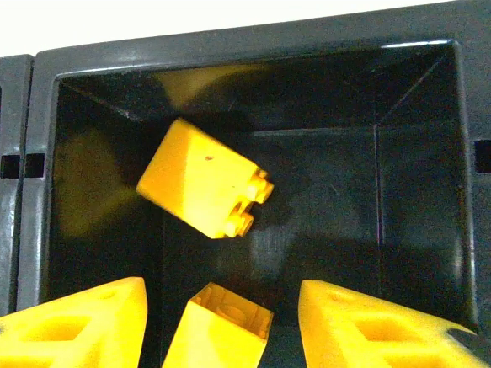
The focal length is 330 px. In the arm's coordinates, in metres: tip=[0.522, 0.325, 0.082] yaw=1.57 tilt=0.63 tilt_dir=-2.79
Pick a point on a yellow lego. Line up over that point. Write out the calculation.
Yellow lego: at (218, 331)
Where the gripper would land: (256, 268)
Offset right in the image ~ -0.009 m
Offset up in the image ~ -0.019 m
Image right, in the arm's axes = (cos(yaw), sin(yaw)) = (cos(1.57), sin(1.57)) = (0.001, 1.000)
Image up, in the arm's axes = (-sin(yaw), cos(yaw)) = (-1.000, 0.001)
Move = offset right * image right + offset up * image up = -0.009 * (0.001, 1.000) + (-0.019) * (-1.000, 0.001) = (0.019, -0.009) m
Goal = tip + move = (0.522, 0.325) + (0.019, -0.009) = (0.541, 0.316) m
Distance to move = sqrt(0.019**2 + (-0.009)**2) = 0.021 m
Lined up already (within 0.02 m)? 0.021 >= 0.02, so no
